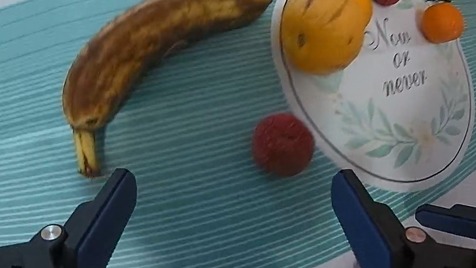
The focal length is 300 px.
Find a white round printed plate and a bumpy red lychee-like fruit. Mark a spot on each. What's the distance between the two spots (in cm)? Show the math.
White round printed plate: pixel (415, 135), depth ≈ 18.6 cm
Bumpy red lychee-like fruit: pixel (282, 145), depth ≈ 14.5 cm
Difference across the image ≈ 11.0 cm
Depth difference = 18.6 − 14.5 = 4.1 cm
Distance = √(difference across the image² + depth difference²) = √(11.0² + 4.1²) = 11.7 cm
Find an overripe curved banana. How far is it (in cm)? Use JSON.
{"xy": [155, 46], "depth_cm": 15.6}
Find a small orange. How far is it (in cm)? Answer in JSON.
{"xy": [442, 22], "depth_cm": 19.4}
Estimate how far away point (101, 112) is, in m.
0.145
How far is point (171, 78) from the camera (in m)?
0.179
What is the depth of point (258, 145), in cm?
15.0
